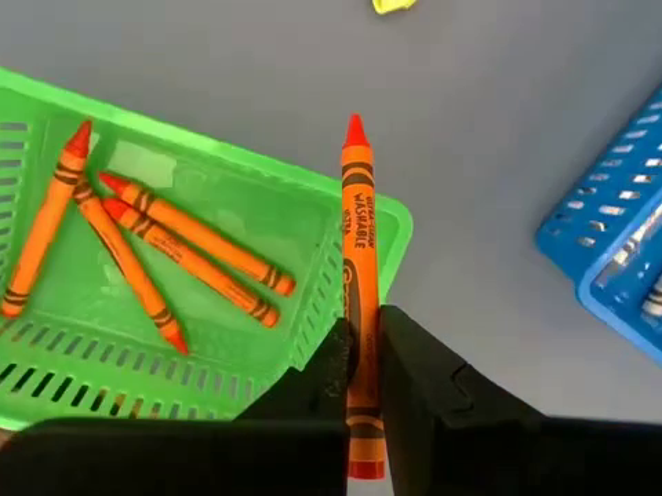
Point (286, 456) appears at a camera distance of 3 cm.
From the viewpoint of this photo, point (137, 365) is 18 cm away.
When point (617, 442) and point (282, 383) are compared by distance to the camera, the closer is point (617, 442).
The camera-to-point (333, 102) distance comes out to 18 cm.
